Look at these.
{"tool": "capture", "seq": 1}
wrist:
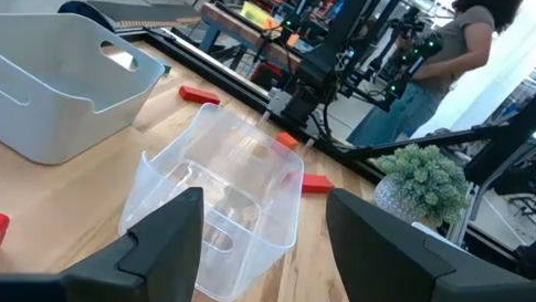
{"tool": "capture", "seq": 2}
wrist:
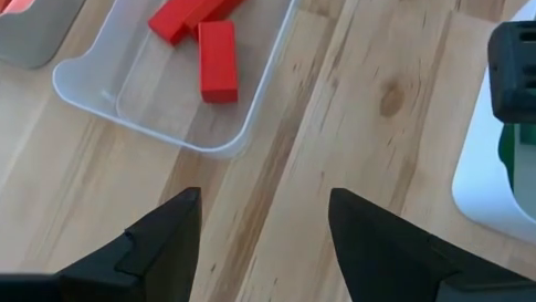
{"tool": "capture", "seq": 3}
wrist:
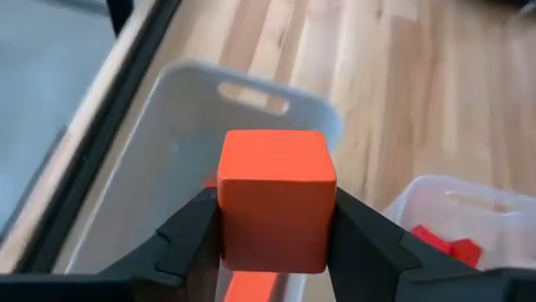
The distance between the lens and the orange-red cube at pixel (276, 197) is 9 centimeters.
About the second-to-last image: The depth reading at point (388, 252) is 8 centimeters.
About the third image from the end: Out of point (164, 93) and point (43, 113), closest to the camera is point (43, 113).
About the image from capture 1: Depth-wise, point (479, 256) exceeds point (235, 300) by 50 centimeters.
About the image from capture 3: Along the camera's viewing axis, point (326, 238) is 9 centimeters out.
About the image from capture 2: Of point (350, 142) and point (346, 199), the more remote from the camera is point (350, 142).
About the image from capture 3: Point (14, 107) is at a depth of 120 centimeters.
